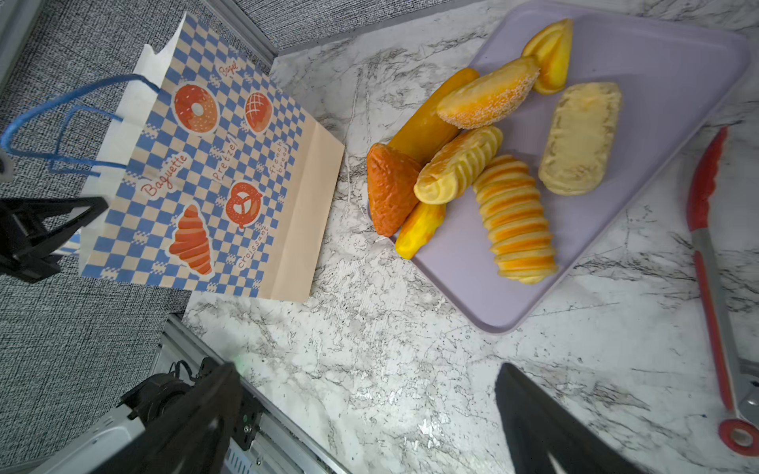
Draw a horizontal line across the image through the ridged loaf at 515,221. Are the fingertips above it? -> No.
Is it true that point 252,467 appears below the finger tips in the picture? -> Yes.
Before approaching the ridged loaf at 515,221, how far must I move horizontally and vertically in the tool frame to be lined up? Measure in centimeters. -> Right: 16.5 centimeters and down: 3.8 centimeters.
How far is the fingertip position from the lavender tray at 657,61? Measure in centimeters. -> About 44.5 centimeters.
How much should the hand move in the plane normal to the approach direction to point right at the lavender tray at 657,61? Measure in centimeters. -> Right: 32.9 centimeters and up: 10.9 centimeters.
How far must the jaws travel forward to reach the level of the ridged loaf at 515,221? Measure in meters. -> About 0.200 meters.
